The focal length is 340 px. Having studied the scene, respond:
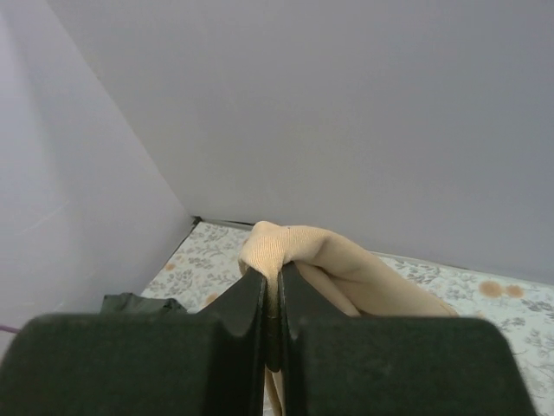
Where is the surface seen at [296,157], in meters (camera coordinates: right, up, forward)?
(0.043, 0.124, 0.774)

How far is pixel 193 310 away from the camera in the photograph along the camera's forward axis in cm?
88.4

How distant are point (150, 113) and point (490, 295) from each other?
0.900 metres

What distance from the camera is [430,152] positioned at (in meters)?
0.605

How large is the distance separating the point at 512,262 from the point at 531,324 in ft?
0.409

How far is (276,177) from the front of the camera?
856 millimetres

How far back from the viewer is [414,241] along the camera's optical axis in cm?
77.8

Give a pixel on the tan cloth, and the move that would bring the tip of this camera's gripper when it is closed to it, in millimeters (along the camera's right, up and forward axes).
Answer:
[303, 252], offset (11, 4, -20)

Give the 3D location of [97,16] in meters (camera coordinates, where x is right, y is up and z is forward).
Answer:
(-0.394, 0.426, 0.735)

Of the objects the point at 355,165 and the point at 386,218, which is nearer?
the point at 355,165

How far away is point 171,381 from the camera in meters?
0.030

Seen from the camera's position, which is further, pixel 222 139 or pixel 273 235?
pixel 222 139

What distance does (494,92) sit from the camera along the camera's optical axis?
1.603 ft

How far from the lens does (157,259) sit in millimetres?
1092

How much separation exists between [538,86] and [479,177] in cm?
17.4

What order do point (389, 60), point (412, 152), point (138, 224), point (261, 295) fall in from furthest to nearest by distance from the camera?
point (138, 224)
point (412, 152)
point (389, 60)
point (261, 295)

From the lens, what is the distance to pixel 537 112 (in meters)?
0.480
